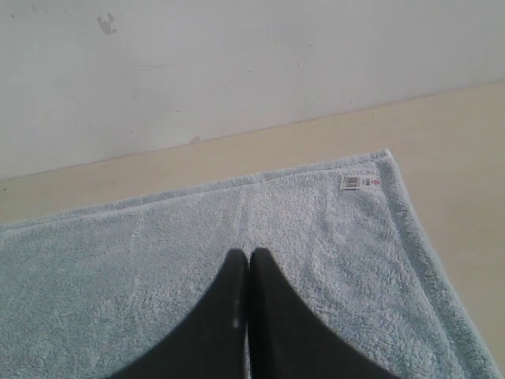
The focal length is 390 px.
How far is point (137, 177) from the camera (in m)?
0.667
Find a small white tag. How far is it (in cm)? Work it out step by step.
Location: (351, 181)
Edges: (341, 182), (379, 182)
Size in pixels = 379 - 341 = 38 px
True size ≈ 4.6 cm
Depth = focal length · true size / size in pixels = 390 · 4.6 / 38 = 47.2 cm
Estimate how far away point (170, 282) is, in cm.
41.5
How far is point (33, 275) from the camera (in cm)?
49.2
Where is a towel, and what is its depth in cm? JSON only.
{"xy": [99, 280], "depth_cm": 44.8}
